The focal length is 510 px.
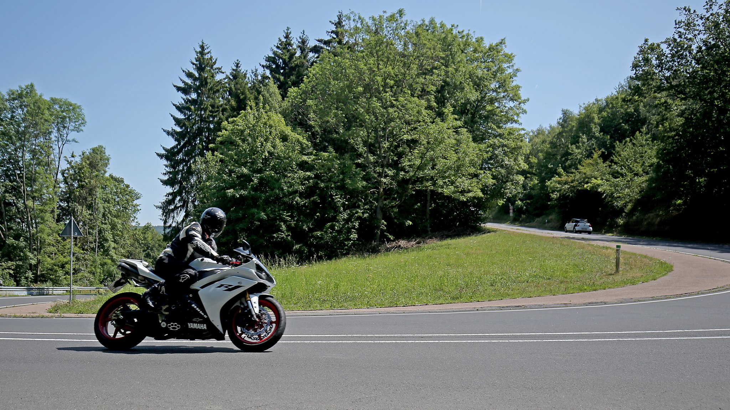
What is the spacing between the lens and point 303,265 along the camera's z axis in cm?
3123

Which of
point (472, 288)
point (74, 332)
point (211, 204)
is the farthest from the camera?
point (211, 204)

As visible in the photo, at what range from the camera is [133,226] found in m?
68.4

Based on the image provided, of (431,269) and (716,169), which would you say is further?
(716,169)

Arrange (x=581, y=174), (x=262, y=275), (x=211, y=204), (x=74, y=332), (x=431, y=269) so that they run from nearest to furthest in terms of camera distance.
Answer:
(x=262, y=275) < (x=74, y=332) < (x=431, y=269) < (x=211, y=204) < (x=581, y=174)

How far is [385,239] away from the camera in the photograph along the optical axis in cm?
3903

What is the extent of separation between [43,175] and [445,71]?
38.3m

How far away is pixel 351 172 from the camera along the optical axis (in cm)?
3506

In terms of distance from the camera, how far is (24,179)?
4731cm

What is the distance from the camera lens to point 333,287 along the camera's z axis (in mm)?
17422

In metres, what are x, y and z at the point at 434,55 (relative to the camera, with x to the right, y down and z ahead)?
(5.08, -10.95, 37.59)

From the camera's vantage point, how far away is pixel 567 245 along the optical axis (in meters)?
29.8

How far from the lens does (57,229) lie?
165ft

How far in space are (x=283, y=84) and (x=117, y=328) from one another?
46.3 meters

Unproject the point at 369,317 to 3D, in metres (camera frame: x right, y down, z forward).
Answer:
(0.10, 2.53, 11.58)

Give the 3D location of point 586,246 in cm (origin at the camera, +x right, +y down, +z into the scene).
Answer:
(1265, 238, 2928)

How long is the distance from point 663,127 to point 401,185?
2259 centimetres

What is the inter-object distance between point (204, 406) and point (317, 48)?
52544 mm

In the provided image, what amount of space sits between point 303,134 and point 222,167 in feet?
21.1

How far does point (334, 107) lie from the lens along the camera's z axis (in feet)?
116

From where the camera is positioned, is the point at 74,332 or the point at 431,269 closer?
the point at 74,332

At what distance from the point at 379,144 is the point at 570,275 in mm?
19774

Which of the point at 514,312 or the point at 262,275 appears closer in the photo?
the point at 262,275
